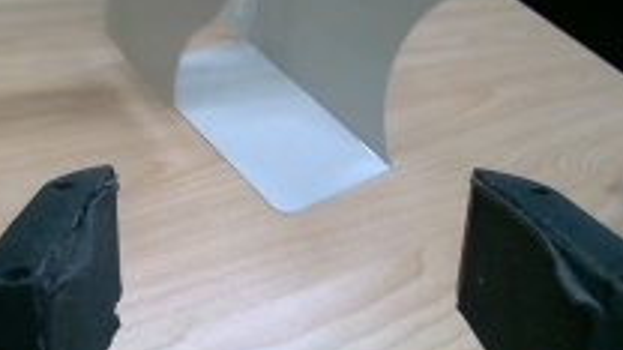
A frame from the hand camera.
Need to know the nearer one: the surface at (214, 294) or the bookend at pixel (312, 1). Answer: surface at (214, 294)
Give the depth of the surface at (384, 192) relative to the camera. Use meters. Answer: 0.356
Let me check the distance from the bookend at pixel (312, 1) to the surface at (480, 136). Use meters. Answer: 0.141
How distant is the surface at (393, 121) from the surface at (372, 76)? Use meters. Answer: 0.057
